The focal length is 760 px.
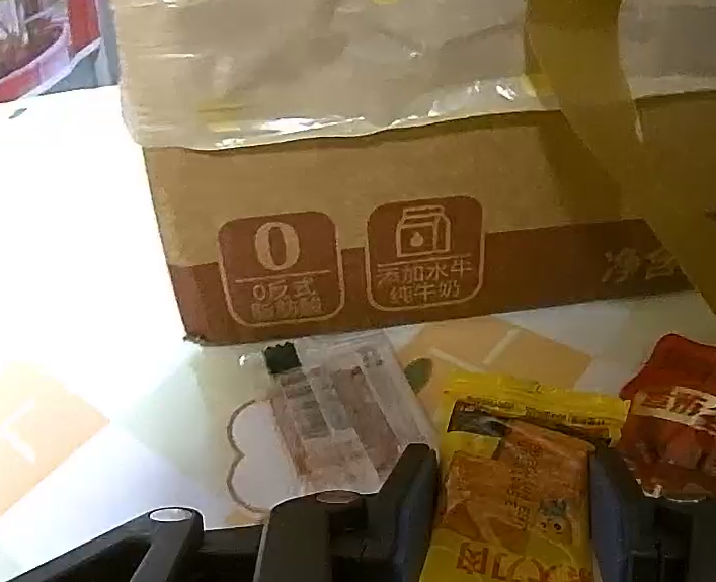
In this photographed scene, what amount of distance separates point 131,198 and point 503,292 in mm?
178

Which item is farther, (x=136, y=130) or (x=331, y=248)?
(x=331, y=248)

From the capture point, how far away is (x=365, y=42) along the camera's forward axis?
18.5 cm

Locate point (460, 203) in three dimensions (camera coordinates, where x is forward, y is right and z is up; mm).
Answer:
(224, 30, 26)

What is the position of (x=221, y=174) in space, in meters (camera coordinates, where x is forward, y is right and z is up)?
(0.209, -0.039, 0.032)

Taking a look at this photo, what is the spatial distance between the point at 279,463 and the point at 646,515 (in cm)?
13.1

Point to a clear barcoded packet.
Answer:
(338, 411)

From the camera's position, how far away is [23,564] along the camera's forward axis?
0.634 ft

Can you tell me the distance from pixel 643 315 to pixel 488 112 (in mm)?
103

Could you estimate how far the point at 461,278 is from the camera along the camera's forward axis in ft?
0.797

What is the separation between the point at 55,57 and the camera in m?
1.221

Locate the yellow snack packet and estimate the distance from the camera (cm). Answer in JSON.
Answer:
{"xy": [515, 517], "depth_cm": 13.8}

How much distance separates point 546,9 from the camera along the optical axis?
0.598 ft

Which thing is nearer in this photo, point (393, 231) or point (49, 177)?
point (393, 231)

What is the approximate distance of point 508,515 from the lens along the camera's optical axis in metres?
0.139

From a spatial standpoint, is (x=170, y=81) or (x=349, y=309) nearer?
(x=170, y=81)

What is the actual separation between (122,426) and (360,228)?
3.86 inches

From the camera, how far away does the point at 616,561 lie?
0.102 metres

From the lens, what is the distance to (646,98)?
0.203 meters

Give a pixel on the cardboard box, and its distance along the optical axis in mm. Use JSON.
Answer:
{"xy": [522, 229], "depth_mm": 233}
